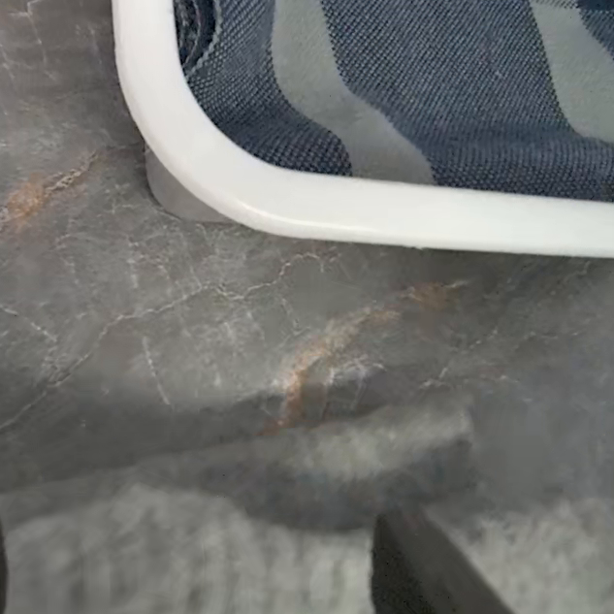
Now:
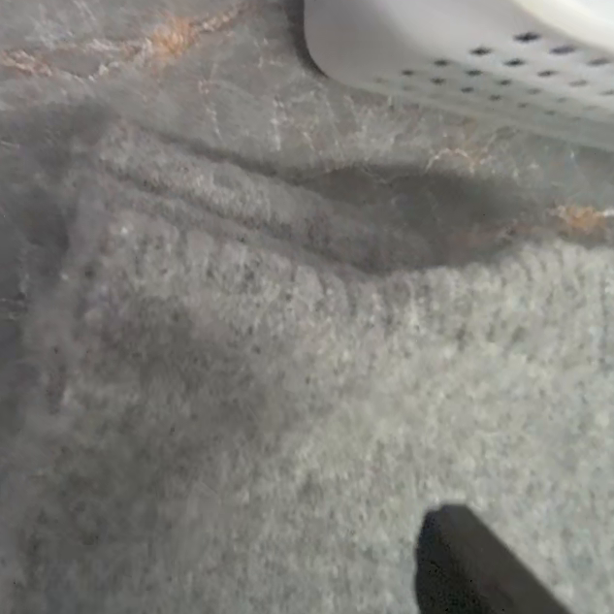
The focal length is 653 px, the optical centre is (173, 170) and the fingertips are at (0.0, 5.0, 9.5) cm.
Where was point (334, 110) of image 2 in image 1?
[187, 239]
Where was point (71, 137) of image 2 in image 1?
out of view
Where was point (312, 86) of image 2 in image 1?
[165, 221]
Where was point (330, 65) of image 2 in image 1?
[170, 206]
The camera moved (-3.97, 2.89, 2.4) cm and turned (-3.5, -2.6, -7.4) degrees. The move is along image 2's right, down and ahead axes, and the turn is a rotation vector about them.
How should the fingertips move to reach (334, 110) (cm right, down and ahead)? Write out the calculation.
Same point in image 1: (187, 239)
Lens distortion: small
Without the rotation = (187, 239) rotated by (3.5, 2.6, 7.4) degrees = (210, 202)
Parallax in x = 210 - 334 = -124 px
Pixels from centre = 210 - 173 = 37 px
Depth = (focal length × move right - pixels from centre × move ahead) / parallax = (653 × (-3.97) - 37 × 2.4) / (-124) = (-2592.41 - 88.8) / (-124) = -2681.21 / (-124) = 21.6 cm
Right of the camera = (x - centre x) × depth / focal length = (334 - 173) × 21.6 / 653 = 5.3 cm
Down from the camera = (y - centre y) × depth / focal length = (110 - 170) × 21.6 / 653 = -2.0 cm
Offset = (right, down, depth) - fingertips = (5.3, -2.0, 21.6) - (0.0, 5.0, 9.5) = (5.3, -7.0, 12.1) cm
Between the fingers? no
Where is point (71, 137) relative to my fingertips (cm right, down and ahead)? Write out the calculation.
Same point in image 1: out of view, so can't triangulate
Depth by eye ≈ 18.2 cm
Right of the camera = (x - centre x) × depth / focal length = (71 - 173) × 18.2 / 653 = -2.8 cm
Down from the camera = (y - centre y) × depth / focal length = (137 - 170) × 18.2 / 653 = -0.9 cm
Offset = (right, down, depth) - fingertips = (-2.8, -0.9, 18.2) - (0.0, 5.0, 9.5) = (-2.8, -5.9, 8.7) cm
Between the fingers? no
